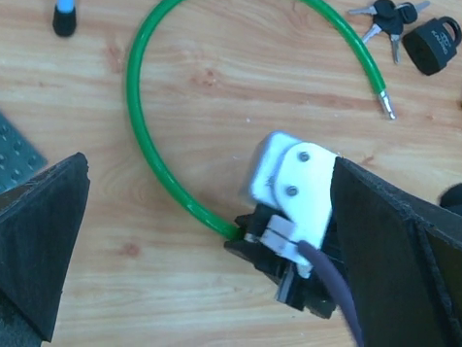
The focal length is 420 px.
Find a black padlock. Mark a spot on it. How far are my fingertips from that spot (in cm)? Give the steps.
Where the fingertips would meet: at (208, 166), depth ~ 14.9 cm
Black padlock: at (429, 43), depth ~ 47.9 cm
Ahead = object depth - fingertip depth = 47.9 - 14.9 = 33.0 cm
Right of the fingertips ~ 25.1 cm
Down from the fingertips ~ -10.3 cm
Distance = sqrt(ahead**2 + right**2 + down**2) = sqrt(33.0**2 + 25.1**2 + (-10.3)**2) = 42.7 cm
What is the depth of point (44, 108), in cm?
35.2
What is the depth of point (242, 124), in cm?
41.0
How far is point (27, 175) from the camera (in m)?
0.330
